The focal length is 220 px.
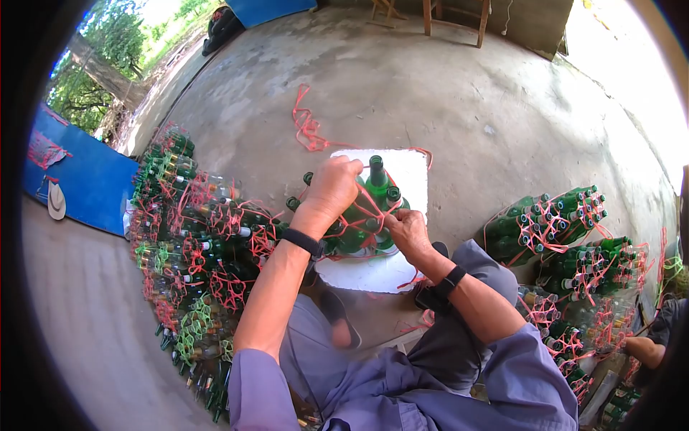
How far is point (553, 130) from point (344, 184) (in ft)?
4.225

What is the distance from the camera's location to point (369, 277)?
62.6 centimetres

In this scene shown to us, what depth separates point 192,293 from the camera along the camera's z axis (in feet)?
2.698

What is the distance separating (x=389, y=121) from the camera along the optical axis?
3.301 ft

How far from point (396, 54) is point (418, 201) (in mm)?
1105

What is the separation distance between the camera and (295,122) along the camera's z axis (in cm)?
111.9

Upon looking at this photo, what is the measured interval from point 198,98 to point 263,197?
1.686m

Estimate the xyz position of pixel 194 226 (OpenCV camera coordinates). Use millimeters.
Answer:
(-879, 59, 941)

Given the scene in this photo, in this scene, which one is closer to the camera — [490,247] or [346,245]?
[346,245]

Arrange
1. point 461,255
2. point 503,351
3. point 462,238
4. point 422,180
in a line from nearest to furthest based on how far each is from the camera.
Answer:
point 503,351 → point 461,255 → point 422,180 → point 462,238

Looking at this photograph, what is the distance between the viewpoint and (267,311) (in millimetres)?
261

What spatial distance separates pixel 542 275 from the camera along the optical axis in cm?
61.3

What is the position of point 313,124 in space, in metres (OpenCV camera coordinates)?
(-0.245, -0.485, 1.086)

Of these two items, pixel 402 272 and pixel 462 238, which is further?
pixel 462 238

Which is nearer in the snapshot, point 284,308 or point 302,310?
point 284,308

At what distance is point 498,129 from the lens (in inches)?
34.37

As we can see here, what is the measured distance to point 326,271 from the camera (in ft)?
2.138

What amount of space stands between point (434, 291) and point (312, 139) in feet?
3.120

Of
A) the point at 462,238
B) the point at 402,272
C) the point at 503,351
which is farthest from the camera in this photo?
the point at 462,238

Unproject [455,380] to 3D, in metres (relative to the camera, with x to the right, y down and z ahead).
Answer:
(0.204, 0.348, 0.340)

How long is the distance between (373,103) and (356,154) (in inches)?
20.20

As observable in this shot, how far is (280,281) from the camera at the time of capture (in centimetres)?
28.5

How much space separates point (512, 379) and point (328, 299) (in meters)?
0.734
